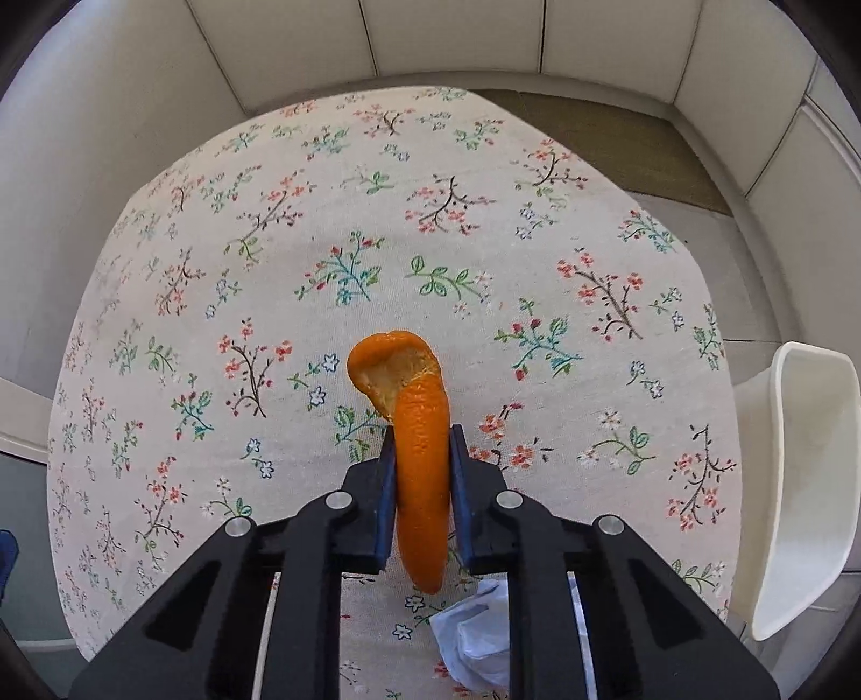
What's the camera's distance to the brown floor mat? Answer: 54.8 centimetres
